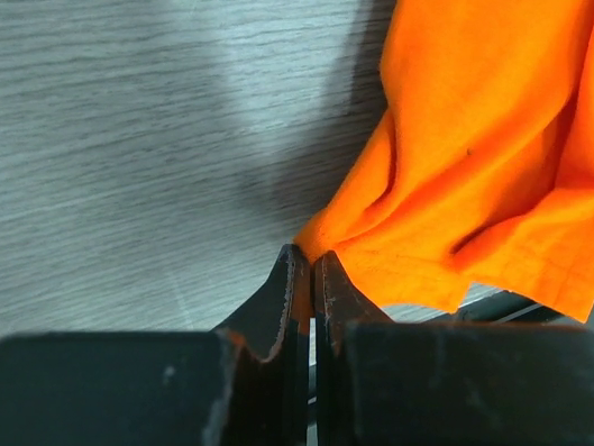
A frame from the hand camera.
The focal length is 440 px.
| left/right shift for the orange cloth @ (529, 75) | 8.2cm right |
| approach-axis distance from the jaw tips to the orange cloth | 5.9cm |
